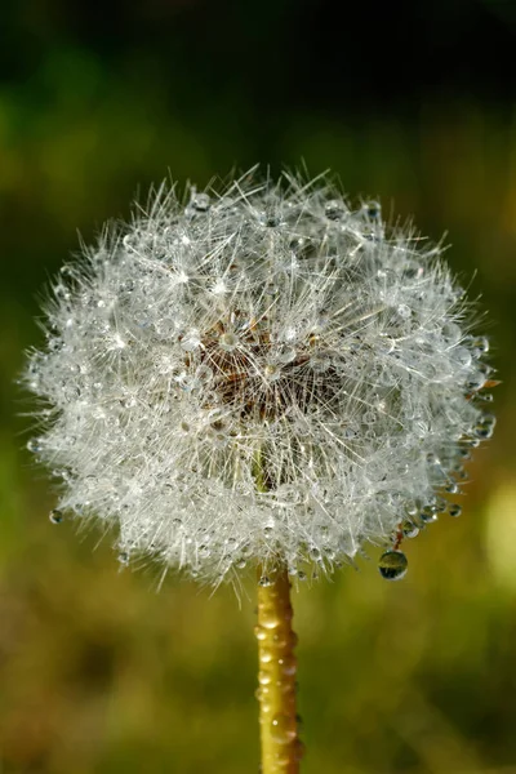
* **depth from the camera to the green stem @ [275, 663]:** 5 inches
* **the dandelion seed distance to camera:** 5 inches
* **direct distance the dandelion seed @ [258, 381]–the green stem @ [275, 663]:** 1 inch
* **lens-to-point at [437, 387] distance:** 5 inches
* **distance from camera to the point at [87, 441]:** 5 inches
